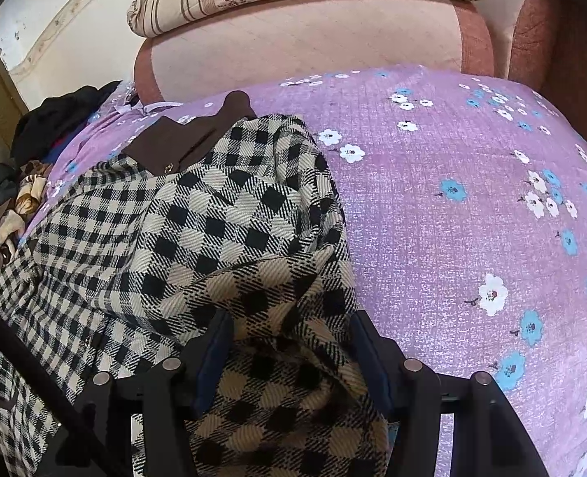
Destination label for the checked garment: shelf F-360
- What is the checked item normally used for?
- It is a piece of clothing, normally worn on the body.
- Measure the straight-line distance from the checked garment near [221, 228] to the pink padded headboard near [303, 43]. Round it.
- 41cm
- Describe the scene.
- A black-and-white checked garment with a dark brown collar lies on a purple floral sheet. A padded pinkish panel with brown edges stands behind it, and more clothes are piled at the left. Black gripper fingers reach in from the bottom.
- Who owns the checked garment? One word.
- Unknown
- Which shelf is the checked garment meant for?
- The checked garment is meant for shelf F-360.
